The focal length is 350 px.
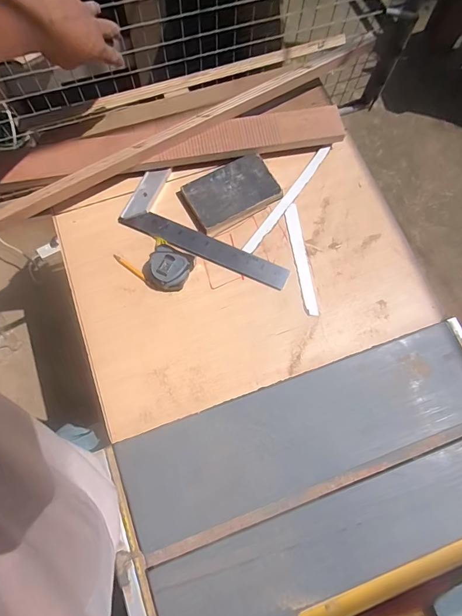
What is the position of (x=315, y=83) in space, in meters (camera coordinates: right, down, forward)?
(0.164, -0.435, 0.696)

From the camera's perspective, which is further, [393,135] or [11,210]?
[393,135]

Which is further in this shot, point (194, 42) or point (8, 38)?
point (194, 42)

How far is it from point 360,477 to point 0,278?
4.927ft

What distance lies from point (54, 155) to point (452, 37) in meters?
2.211

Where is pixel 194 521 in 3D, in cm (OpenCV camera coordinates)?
(-5.2, 30.0, 49.2)

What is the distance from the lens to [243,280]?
58.7 cm

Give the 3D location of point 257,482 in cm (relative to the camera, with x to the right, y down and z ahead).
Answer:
(3.8, 25.2, 50.6)

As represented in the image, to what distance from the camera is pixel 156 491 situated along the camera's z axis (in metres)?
0.506

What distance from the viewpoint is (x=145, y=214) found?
24.35 inches

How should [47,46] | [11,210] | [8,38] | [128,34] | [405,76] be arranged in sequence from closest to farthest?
[8,38]
[47,46]
[11,210]
[128,34]
[405,76]

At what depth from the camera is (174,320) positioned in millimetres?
574

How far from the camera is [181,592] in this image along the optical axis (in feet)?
1.525

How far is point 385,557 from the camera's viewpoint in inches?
18.73

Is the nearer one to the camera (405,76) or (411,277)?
(411,277)

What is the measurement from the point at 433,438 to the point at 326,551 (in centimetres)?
22.7

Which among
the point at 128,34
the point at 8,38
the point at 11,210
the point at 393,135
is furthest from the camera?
the point at 393,135

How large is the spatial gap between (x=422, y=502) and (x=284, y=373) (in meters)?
0.262

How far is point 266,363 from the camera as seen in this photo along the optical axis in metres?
0.551

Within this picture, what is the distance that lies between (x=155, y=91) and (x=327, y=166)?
1.207 feet

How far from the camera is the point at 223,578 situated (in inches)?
18.45

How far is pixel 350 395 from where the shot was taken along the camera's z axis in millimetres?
537

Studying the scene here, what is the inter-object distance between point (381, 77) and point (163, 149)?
130.5 cm
